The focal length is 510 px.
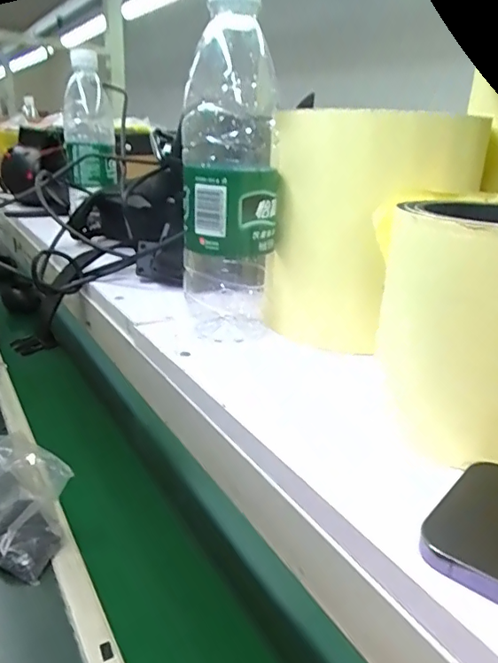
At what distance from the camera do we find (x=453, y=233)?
0.202 m

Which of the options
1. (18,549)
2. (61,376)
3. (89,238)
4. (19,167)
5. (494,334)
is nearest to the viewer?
(494,334)

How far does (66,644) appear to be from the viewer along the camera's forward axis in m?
0.656

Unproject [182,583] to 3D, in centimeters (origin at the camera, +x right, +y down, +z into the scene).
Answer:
(-12.9, 49.3, 97.9)

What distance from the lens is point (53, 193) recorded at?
840 mm

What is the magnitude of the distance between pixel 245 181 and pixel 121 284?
0.219 m

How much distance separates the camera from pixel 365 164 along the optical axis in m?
0.313

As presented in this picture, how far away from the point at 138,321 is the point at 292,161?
0.168 m

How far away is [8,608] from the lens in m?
0.709

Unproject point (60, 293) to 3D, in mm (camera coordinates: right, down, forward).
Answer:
(-178, -36, 487)

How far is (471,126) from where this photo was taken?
307 millimetres

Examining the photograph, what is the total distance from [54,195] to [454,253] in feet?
2.553

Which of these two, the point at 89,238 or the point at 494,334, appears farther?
the point at 89,238

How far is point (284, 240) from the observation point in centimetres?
36.0

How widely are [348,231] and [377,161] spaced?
0.160 feet

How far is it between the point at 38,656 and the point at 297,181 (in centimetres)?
66.9

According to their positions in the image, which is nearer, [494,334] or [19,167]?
[494,334]

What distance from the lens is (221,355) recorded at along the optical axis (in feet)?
1.168

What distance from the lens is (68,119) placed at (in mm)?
663

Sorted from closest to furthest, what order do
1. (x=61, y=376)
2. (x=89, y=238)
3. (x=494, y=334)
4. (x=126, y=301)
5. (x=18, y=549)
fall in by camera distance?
(x=494, y=334) < (x=126, y=301) < (x=89, y=238) < (x=18, y=549) < (x=61, y=376)

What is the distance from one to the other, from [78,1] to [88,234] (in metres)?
0.809

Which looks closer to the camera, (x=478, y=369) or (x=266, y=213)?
(x=478, y=369)

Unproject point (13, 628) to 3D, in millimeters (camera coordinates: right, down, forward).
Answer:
(-317, 401, 681)
